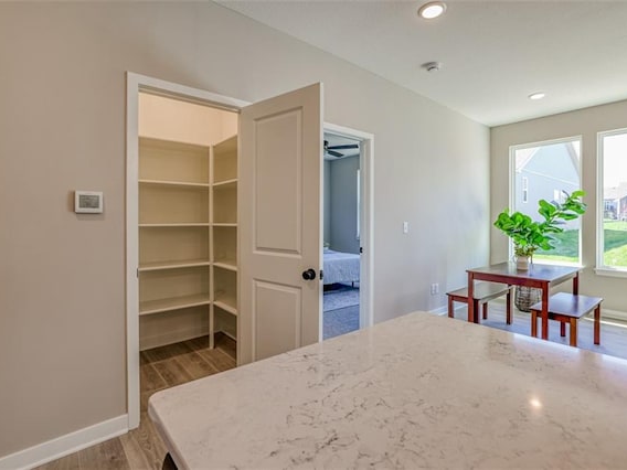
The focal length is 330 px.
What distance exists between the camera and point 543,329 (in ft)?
9.84

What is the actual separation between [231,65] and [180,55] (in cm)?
35

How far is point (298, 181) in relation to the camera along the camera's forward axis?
2006 mm

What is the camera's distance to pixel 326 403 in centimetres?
69

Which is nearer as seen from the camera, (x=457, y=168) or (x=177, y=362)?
(x=177, y=362)

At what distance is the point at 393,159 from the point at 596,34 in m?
1.78

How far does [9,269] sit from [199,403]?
1.51 m

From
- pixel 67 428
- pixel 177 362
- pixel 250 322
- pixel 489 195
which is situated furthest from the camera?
pixel 489 195

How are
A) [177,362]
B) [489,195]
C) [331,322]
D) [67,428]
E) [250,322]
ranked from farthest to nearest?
[489,195]
[331,322]
[177,362]
[250,322]
[67,428]

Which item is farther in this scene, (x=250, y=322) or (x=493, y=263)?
(x=493, y=263)

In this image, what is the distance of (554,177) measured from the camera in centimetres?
464

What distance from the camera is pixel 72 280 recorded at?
1.71m

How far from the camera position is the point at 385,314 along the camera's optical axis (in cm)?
338

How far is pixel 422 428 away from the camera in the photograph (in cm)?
60

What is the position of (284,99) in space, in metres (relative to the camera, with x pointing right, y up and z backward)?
(-0.18, 0.84, -2.04)

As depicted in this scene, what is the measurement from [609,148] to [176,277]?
5.33 metres

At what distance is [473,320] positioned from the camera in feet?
11.1

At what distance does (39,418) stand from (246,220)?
154 cm

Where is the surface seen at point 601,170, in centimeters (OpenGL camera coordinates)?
(358, 81, -419)

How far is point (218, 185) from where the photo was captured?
124 inches

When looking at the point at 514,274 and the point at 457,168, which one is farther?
the point at 457,168

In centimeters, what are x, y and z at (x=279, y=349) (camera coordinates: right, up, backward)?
(-22, -75, -214)

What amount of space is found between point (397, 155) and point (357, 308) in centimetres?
221
